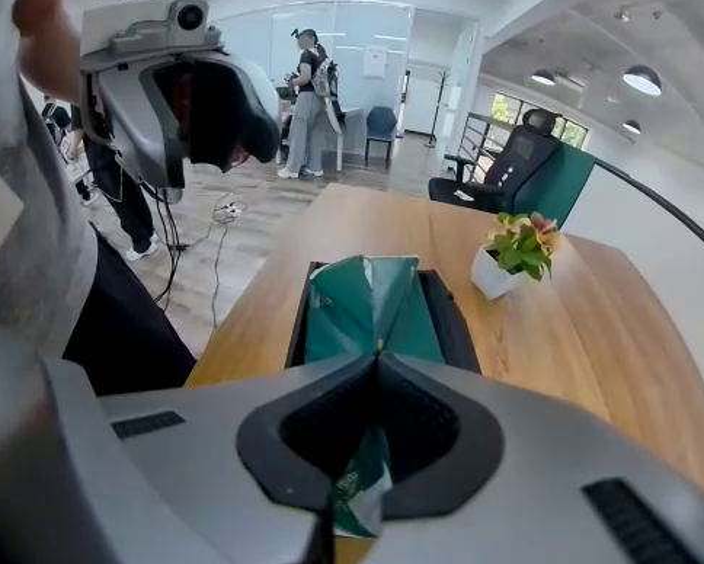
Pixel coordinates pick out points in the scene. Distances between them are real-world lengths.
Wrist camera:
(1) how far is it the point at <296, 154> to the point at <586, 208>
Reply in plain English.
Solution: The distance separating the point at <296, 154> and the point at <586, 208> is roughly 2.8 meters.
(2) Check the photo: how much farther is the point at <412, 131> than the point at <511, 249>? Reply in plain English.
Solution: The depth gap between the point at <511, 249> and the farther point at <412, 131> is 3.8 meters.
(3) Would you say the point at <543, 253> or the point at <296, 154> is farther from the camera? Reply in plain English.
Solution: Between the point at <543, 253> and the point at <296, 154>, the one lying at greater depth is the point at <296, 154>.
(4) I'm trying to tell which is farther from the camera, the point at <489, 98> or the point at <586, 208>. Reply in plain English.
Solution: Comparing the point at <586, 208> and the point at <489, 98>, the more distant object is the point at <489, 98>.
